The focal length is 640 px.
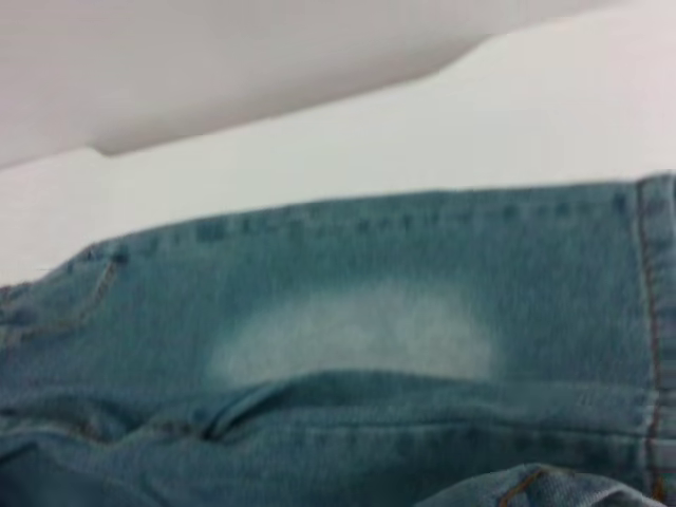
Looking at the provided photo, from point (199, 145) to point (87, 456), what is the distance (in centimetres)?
27.5

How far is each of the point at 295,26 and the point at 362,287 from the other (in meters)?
0.208

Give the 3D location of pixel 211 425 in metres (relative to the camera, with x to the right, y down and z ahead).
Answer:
(-0.070, 0.089, 0.337)

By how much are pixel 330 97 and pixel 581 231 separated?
0.258 m

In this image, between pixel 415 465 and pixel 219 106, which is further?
pixel 219 106

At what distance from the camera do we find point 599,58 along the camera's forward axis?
0.403 meters

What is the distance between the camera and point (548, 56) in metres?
0.425

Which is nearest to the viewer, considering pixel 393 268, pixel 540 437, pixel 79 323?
pixel 540 437

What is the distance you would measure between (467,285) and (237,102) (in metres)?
0.286

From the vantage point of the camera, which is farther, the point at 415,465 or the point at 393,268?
the point at 393,268

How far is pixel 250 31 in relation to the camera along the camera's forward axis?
0.473 m

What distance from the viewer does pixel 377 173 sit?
43.1 centimetres

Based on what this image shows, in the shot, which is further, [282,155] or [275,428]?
[282,155]

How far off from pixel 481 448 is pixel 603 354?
0.235 ft

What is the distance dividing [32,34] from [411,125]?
0.302m

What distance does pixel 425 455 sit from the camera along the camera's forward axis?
0.296 metres

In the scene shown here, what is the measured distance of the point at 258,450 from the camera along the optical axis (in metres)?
0.319

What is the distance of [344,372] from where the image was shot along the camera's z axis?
1.055 ft

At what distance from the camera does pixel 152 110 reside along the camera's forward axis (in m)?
0.558

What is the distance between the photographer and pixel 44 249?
1.813 feet

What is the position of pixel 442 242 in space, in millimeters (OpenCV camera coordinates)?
(57, -7, 373)

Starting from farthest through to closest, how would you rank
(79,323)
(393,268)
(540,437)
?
(79,323)
(393,268)
(540,437)

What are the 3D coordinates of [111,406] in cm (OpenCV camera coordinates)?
(-14.5, 9.4, 40.1)
